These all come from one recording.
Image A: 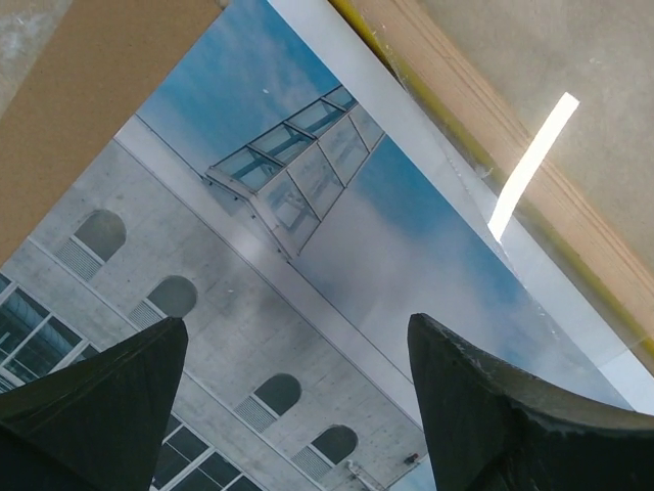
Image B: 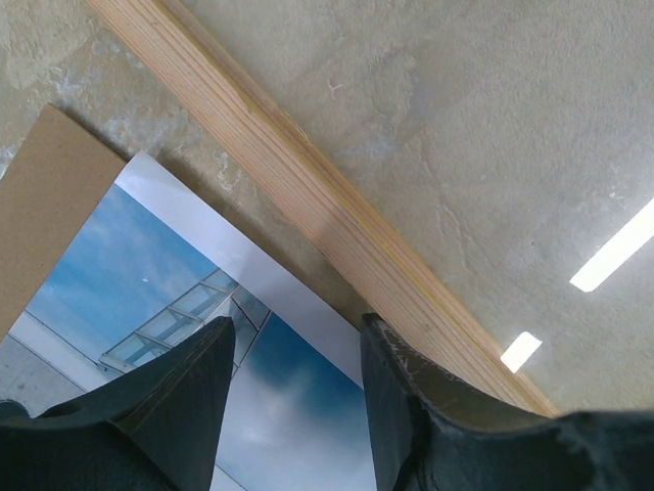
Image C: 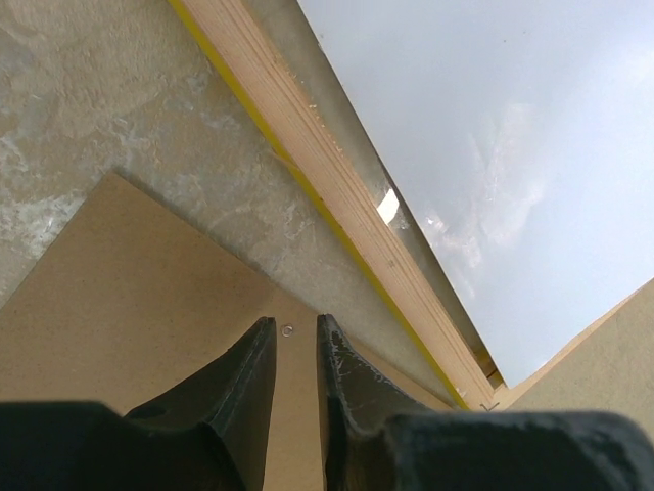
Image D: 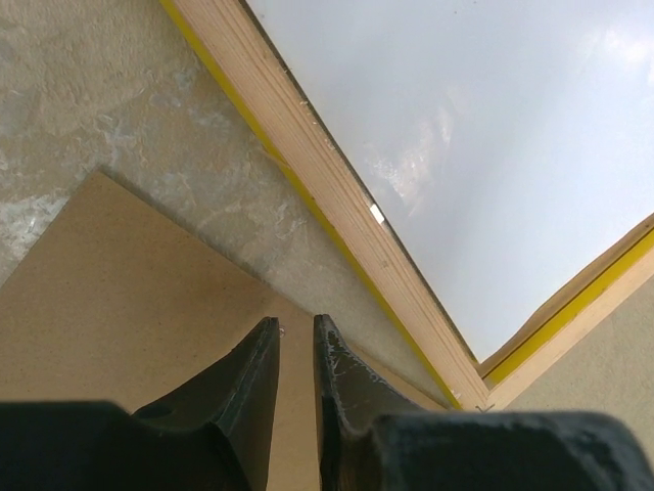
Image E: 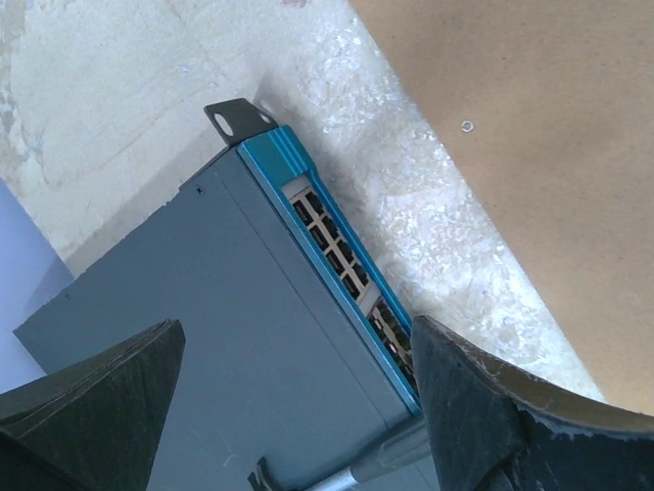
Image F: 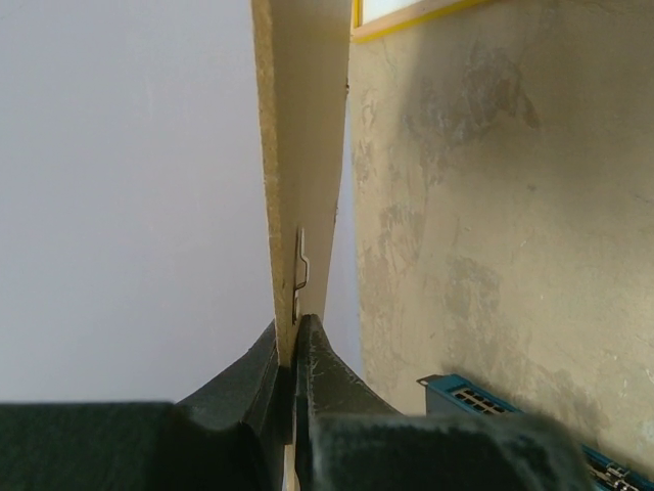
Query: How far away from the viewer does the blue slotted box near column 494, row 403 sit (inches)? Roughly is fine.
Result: The depth of the blue slotted box near column 494, row 403 is 18 inches.
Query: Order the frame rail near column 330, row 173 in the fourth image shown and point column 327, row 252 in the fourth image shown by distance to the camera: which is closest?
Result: For the frame rail near column 330, row 173 in the fourth image shown versus point column 327, row 252 in the fourth image shown, closer to the camera is the frame rail near column 330, row 173 in the fourth image shown.
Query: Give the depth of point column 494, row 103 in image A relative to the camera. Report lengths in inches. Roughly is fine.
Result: From the lens, point column 494, row 103 in image A is about 6 inches away.
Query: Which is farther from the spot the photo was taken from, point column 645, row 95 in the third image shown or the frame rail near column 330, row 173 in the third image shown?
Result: Looking at point column 645, row 95 in the third image shown and the frame rail near column 330, row 173 in the third image shown, the one further back is point column 645, row 95 in the third image shown.
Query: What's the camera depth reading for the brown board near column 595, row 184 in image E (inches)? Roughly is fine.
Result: The distance from the camera to the brown board near column 595, row 184 in image E is 7 inches.
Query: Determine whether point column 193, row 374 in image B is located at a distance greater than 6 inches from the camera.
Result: no
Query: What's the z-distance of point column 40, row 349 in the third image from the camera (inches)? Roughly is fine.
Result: The photo places point column 40, row 349 in the third image at a depth of 6 inches.
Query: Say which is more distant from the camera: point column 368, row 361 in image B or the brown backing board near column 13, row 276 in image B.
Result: As for point column 368, row 361 in image B and the brown backing board near column 13, row 276 in image B, the farther away is the brown backing board near column 13, row 276 in image B.
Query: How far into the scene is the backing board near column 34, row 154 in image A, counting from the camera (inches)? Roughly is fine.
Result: From where the picture was taken, the backing board near column 34, row 154 in image A is about 6 inches away.
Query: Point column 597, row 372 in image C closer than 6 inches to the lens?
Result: no
